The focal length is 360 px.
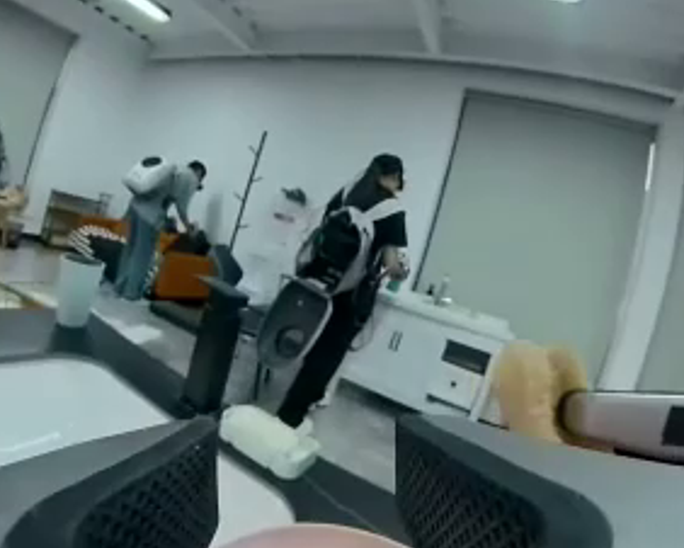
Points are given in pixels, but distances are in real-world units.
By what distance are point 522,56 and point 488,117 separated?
1.849 ft

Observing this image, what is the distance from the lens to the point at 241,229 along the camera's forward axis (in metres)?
3.338

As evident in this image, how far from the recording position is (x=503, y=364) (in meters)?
0.190

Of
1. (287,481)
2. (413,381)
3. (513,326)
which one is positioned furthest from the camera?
(513,326)

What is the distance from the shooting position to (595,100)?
2.497 m

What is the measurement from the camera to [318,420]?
2.102 m

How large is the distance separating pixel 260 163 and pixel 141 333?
83.61 inches

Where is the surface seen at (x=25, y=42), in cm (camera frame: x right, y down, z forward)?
(-337.6, -245.1, 267.0)

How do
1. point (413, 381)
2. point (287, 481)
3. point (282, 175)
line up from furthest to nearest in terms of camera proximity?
point (282, 175)
point (413, 381)
point (287, 481)

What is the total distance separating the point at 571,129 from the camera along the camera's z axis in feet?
8.596

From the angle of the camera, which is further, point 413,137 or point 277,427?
point 413,137

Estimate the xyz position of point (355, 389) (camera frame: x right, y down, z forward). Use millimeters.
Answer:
(106, 865, 2731)

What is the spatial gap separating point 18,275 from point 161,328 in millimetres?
1381

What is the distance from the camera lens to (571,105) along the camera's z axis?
257.0 centimetres

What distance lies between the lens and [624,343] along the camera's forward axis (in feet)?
7.756

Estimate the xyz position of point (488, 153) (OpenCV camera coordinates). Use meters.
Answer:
(1.210, -0.961, 2.832)

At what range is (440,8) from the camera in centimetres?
232.5

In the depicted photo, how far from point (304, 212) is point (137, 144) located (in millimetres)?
2559

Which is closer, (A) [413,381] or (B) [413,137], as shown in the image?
(A) [413,381]

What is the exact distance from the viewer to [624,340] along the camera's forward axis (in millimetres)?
2364

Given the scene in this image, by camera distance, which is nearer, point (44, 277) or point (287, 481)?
point (287, 481)

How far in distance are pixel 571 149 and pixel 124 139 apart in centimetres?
488.6

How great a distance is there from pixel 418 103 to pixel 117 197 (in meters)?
3.614
